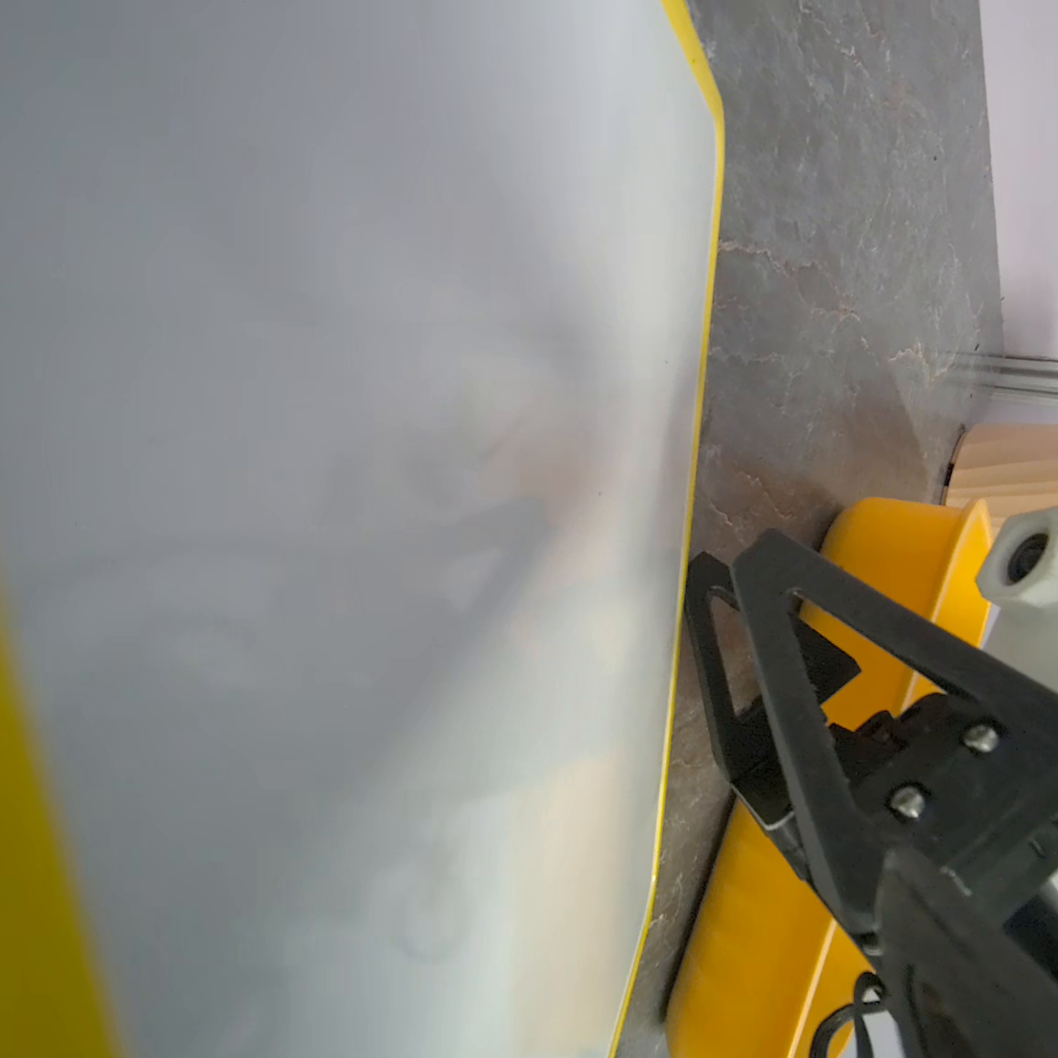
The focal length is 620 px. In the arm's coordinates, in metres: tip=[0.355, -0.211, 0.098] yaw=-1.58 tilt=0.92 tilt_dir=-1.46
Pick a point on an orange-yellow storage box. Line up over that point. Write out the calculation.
Orange-yellow storage box: at (896, 541)
Going straight down, the gripper lands at: (344, 698)
Error right in the image: about 0.267 m
Error up in the image: about -0.035 m, after correcting for the viewing angle (in raw pixels, the point is above the landing spot)
Image right, in the arm's axes = (cos(yaw), sin(yaw)) = (cos(-1.58), sin(-1.58)) = (-0.009, -1.000)
Image up, in the arm's axes = (-sin(yaw), cos(yaw)) = (1.000, -0.009)
Move = error right * image right + error up * image up = 0.267 * (-0.009, -1.000) + (-0.035) * (1.000, -0.009) = (-0.037, -0.267) m
Goal = tip + move = (0.355, -0.211) + (-0.037, -0.267) = (0.318, -0.478) m
Length of the move = sqrt((-0.037)^2 + (-0.267)^2) = 0.270 m
Lined up before moving (within 0.02 m)? 0.270 >= 0.02, so no
